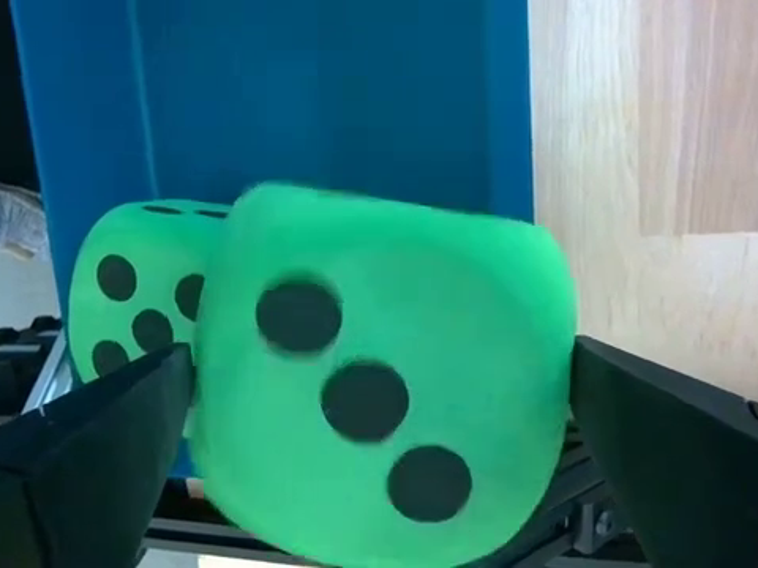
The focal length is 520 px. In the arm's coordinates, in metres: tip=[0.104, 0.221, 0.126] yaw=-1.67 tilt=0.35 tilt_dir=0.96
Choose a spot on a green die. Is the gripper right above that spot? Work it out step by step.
Green die: pixel (392, 396)
Spot straight below the gripper: (389, 368)
Error right in the picture ≈ 0.003 m
Error up in the picture ≈ -0.001 m
Picture right, in the arm's axes = (cos(yaw), sin(yaw)) = (cos(-1.67), sin(-1.67)) = (-0.099, -0.995)
Picture up, in the arm's axes = (-sin(yaw), cos(yaw)) = (0.995, -0.099)
Move = error right × picture right + error up × picture up = 0.003 × (-0.099, -0.995) + (-0.001) × (0.995, -0.099) = (-0.001, -0.003) m
Target = tip + move = (0.104, 0.221) + (-0.001, -0.003) = (0.103, 0.218) m
Length of the move = √((-0.001)² + (-0.003)²) = 0.003 m
Lined up (within 0.02 m)? 0.003 < 0.02, so yes
